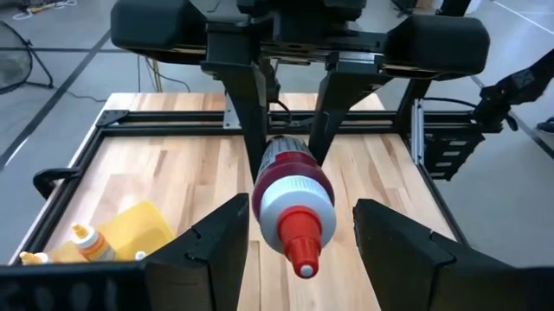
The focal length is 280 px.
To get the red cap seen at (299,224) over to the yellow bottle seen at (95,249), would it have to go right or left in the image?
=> Left.
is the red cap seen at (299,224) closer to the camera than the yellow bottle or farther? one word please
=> Closer.
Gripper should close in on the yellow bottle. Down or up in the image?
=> Down.
